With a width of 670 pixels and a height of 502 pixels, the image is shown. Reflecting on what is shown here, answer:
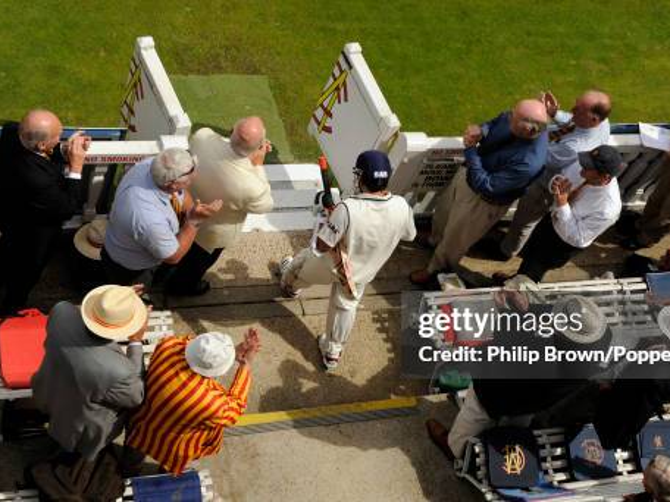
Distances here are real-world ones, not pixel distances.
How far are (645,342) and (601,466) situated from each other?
99 cm

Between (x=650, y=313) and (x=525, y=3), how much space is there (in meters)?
5.67

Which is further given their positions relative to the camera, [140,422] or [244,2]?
[244,2]

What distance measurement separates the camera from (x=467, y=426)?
20.6 feet

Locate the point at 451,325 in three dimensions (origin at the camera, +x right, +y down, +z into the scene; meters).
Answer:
(0.89, 0.57, 7.10)

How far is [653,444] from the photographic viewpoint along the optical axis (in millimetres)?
6607

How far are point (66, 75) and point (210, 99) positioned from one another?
147cm

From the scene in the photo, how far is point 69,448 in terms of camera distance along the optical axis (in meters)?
5.38

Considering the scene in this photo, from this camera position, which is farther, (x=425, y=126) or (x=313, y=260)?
(x=425, y=126)

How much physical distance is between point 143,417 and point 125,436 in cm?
34

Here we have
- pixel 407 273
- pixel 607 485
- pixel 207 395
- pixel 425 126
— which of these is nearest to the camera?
pixel 207 395

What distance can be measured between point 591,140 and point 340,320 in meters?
2.57

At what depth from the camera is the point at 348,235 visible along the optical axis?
618cm

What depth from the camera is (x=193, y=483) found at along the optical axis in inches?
222

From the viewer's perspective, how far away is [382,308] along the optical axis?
7.65 m

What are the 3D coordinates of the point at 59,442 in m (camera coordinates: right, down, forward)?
(-1.62, 1.13, 5.42)

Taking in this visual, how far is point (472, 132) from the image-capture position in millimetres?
7147

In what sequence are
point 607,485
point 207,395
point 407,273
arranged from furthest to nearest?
1. point 407,273
2. point 607,485
3. point 207,395

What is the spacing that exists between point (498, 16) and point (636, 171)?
3.82m

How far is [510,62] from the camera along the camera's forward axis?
11019 mm

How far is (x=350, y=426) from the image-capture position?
6671 millimetres

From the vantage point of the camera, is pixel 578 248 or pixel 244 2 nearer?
pixel 578 248

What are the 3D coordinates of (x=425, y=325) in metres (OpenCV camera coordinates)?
(0.71, 0.58, 7.25)
